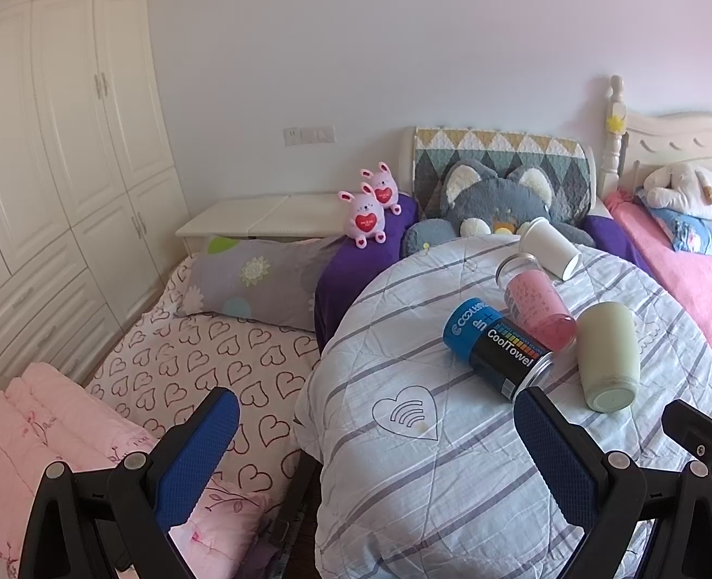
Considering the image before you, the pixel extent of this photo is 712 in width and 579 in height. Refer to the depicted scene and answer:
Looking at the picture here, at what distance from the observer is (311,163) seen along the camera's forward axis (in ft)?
4.858

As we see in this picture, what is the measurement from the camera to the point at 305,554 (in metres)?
0.701

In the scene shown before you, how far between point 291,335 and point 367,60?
1102 millimetres

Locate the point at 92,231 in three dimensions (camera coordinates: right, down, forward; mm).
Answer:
(-1322, -289, 1255)

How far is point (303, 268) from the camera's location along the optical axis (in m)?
1.078

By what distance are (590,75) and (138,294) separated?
2.402m

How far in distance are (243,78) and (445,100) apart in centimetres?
94.7

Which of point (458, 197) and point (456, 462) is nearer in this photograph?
point (456, 462)

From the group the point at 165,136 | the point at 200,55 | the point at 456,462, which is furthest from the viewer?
the point at 165,136

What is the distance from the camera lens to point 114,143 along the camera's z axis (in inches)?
50.25

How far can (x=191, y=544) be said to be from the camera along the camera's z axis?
0.379 metres

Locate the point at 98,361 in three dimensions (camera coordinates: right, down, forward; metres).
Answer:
(-1.354, 0.366, 1.325)

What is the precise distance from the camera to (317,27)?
1.074 metres

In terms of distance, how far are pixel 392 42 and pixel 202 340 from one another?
4.352 feet

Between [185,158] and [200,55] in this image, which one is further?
[185,158]

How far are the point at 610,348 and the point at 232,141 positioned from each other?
1.763m

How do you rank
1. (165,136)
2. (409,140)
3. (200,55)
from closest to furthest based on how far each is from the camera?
(409,140) → (200,55) → (165,136)

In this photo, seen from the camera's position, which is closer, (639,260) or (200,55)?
(639,260)

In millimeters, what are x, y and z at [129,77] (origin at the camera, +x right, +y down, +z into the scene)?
(-1258, -1153, 1218)

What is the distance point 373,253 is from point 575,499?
0.799 metres

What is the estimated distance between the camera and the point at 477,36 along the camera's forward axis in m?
0.918

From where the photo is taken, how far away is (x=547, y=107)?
0.982 meters

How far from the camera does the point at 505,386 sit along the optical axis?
28.3cm
